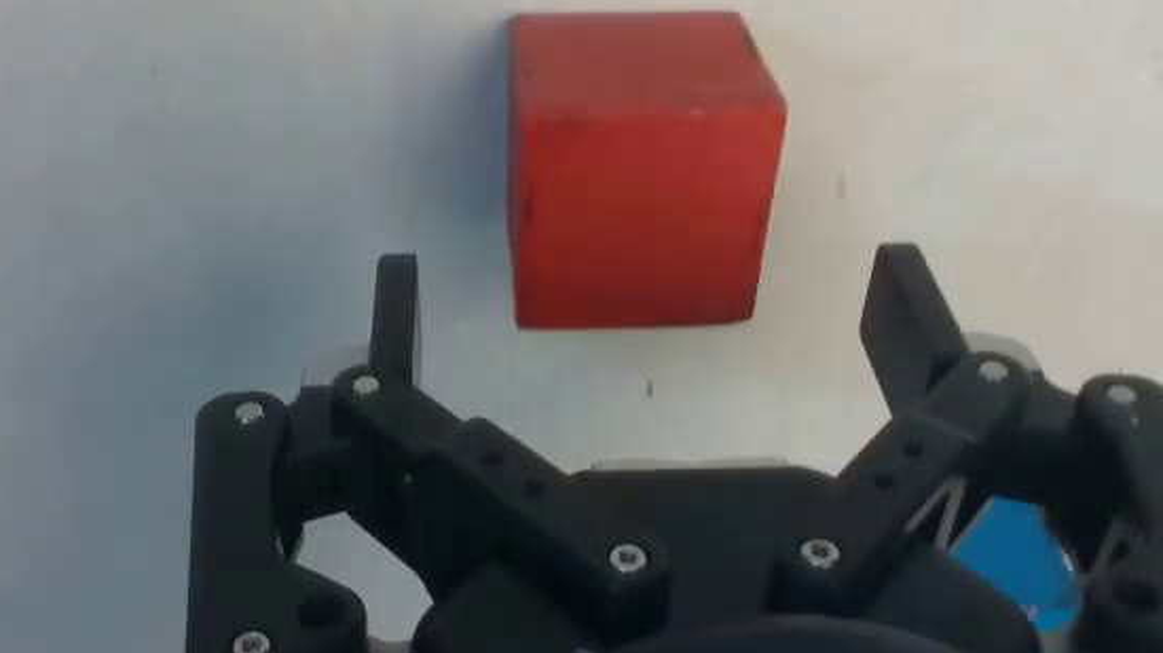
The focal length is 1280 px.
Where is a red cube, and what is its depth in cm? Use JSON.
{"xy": [648, 117], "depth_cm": 23.2}
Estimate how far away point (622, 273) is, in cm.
25.3
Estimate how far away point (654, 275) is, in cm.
25.3
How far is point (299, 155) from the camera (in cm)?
29.3
